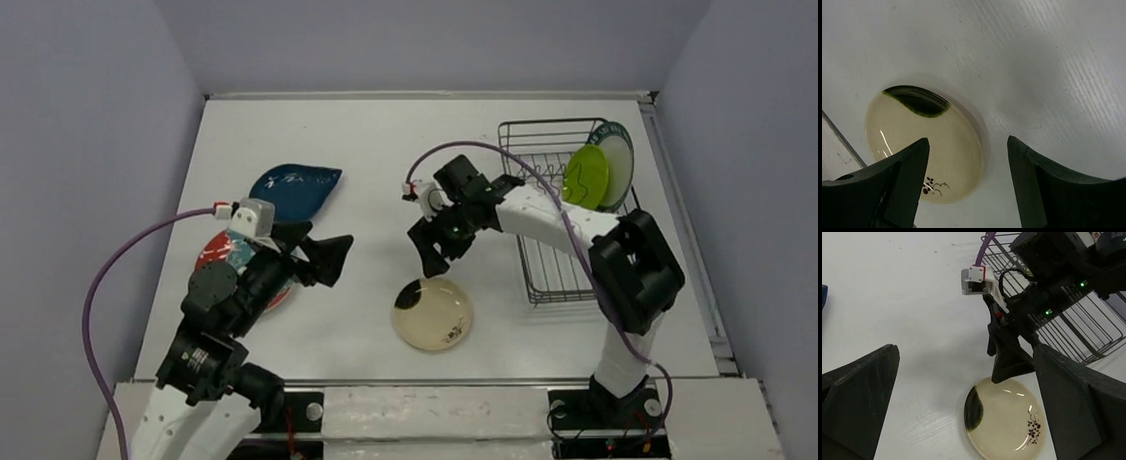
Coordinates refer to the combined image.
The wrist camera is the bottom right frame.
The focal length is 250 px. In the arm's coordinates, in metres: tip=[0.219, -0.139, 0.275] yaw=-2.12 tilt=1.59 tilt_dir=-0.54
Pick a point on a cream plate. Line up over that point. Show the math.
Cream plate: pixel (1001, 424)
Where the gripper would land: (906, 447)
Offset right in the image ~ 0.150 m
Offset up in the image ~ 0.048 m
Image right, in the arm's axes = (cos(yaw), sin(yaw)) = (cos(-2.12), sin(-2.12)) = (-0.522, -0.853)
Image up, in the arm's axes = (-sin(yaw), cos(yaw)) = (0.853, -0.522)
Move = offset right * image right + offset up * image up = 0.150 * (-0.522, -0.853) + 0.048 * (0.853, -0.522) = (-0.037, -0.153) m
Target = tip + move = (0.219, -0.139) + (-0.037, -0.153) = (0.182, -0.292) m
Distance to move = sqrt((-0.037)**2 + (-0.153)**2) = 0.157 m
Lined up before the move (within 0.02 m)? 0.157 >= 0.02, so no
